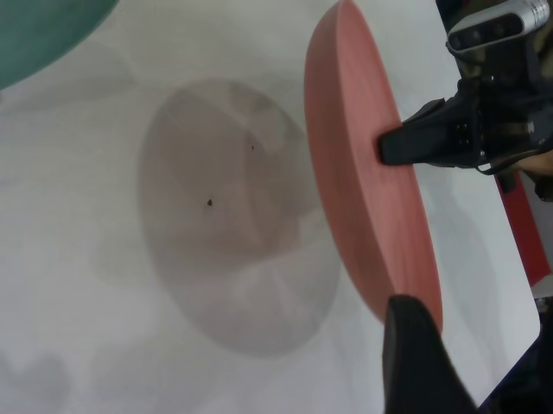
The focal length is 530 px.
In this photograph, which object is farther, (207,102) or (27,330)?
(207,102)

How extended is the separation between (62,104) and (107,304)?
0.097 metres

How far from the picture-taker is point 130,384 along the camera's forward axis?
246 millimetres

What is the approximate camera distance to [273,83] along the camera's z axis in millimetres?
340

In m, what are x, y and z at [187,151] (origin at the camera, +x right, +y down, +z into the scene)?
(-0.052, -0.034, 0.290)

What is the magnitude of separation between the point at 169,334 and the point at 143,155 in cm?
9.2

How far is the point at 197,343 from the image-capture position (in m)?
0.271

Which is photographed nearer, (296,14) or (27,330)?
(27,330)

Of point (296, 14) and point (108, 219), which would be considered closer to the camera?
point (108, 219)

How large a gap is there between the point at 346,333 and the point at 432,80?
0.348m

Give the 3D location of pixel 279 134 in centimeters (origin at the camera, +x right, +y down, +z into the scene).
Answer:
(-0.2, -5.0, 33.5)

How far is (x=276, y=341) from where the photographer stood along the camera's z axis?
0.300 metres

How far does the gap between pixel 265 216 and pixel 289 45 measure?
122 millimetres

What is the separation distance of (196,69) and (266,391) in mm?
185

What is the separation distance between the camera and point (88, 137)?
256 mm

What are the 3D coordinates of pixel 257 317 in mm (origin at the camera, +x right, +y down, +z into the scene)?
(-14, 59, 296)

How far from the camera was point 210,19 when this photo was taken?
1.043 ft

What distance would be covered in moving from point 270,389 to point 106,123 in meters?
0.165

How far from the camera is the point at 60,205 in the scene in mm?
241

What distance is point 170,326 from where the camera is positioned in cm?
26.4

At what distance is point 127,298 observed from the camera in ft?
0.828
